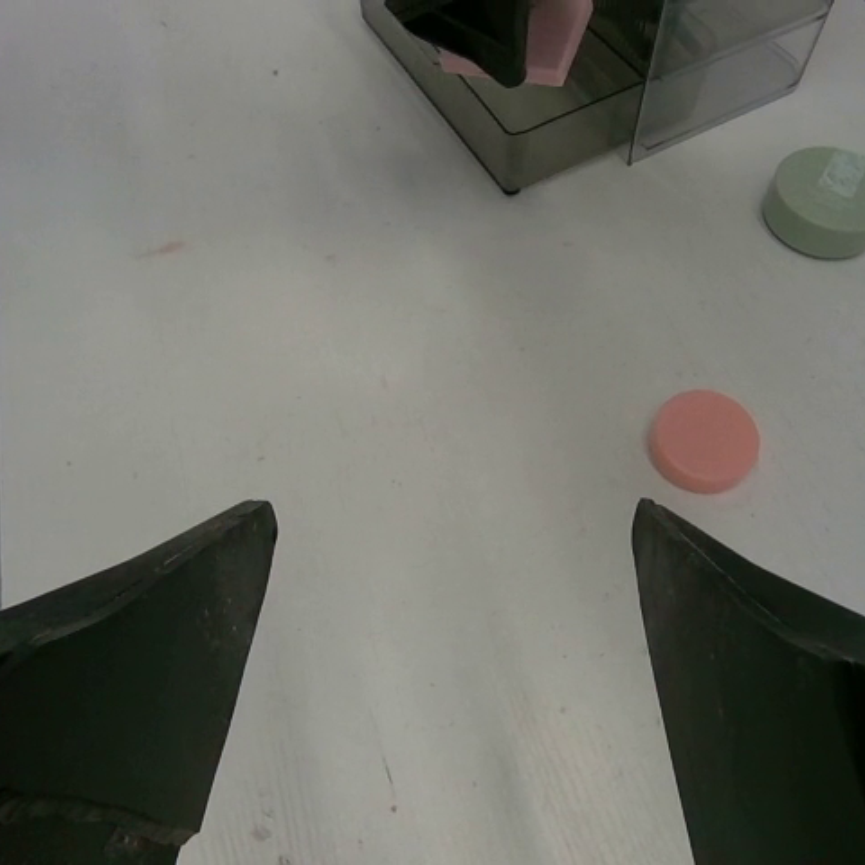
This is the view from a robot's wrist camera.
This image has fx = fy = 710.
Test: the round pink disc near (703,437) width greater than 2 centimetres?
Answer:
yes
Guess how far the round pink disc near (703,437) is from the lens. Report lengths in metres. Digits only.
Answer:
0.366
